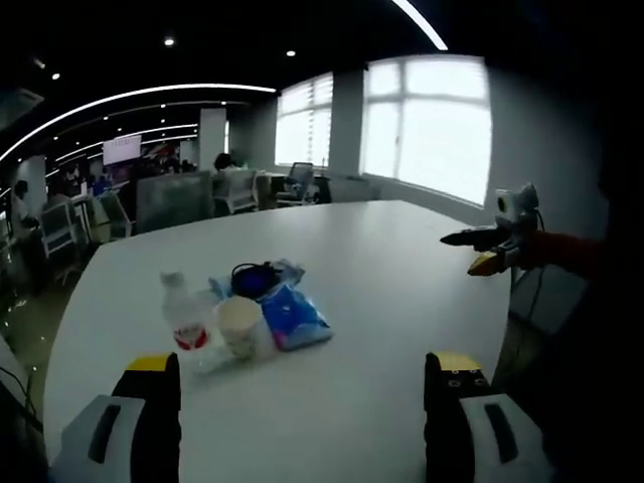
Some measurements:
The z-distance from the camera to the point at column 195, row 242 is 0.71 m.
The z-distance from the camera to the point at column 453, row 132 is 1.52 m.
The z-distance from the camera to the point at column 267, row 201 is 2.65 m.
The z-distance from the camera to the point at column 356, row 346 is 0.34 m.
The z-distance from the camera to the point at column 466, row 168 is 1.55 m.
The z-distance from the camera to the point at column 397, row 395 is 0.25 m.
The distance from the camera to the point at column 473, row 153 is 1.43 m.
